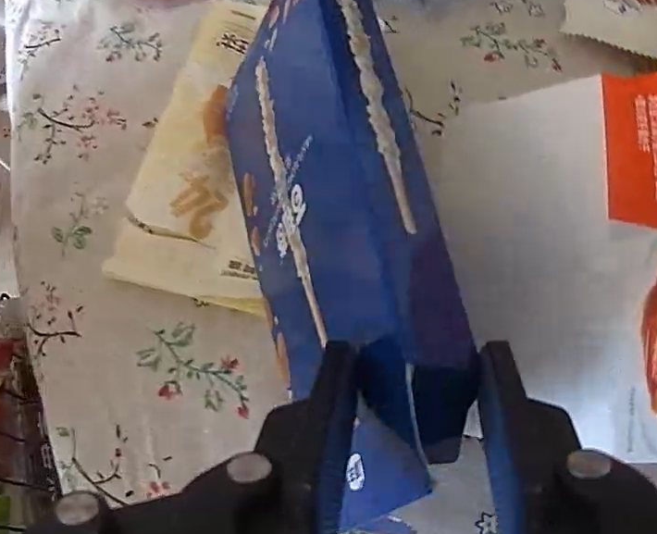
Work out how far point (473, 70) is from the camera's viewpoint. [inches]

10.2 inches

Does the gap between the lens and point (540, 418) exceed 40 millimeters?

Yep

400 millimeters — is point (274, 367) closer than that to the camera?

Yep

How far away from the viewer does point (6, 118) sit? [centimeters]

59.5 centimeters

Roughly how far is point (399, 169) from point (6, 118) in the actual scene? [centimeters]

63.7 centimeters

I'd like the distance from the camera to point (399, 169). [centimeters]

13.3 centimeters

